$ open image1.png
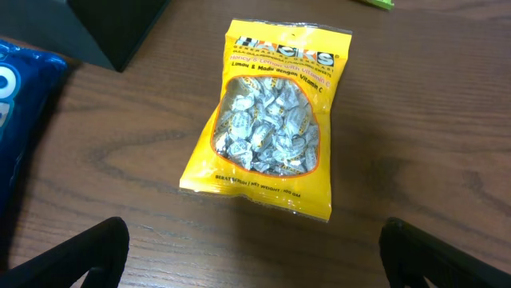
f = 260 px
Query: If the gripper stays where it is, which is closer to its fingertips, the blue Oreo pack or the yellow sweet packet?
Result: yellow sweet packet
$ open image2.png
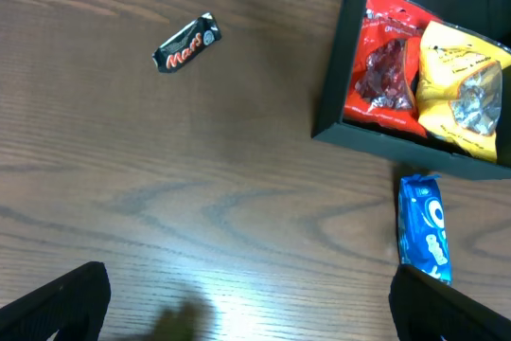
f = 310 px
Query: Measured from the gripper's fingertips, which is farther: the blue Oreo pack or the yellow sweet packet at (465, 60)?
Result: yellow sweet packet
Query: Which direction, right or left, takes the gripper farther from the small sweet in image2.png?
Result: right
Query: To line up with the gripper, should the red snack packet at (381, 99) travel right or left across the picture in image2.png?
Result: left
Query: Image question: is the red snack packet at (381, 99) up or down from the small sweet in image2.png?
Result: down
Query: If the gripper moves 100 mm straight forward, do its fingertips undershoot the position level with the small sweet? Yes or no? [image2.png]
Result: yes
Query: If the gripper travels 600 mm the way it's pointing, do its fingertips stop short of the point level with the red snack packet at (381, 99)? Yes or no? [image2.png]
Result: no
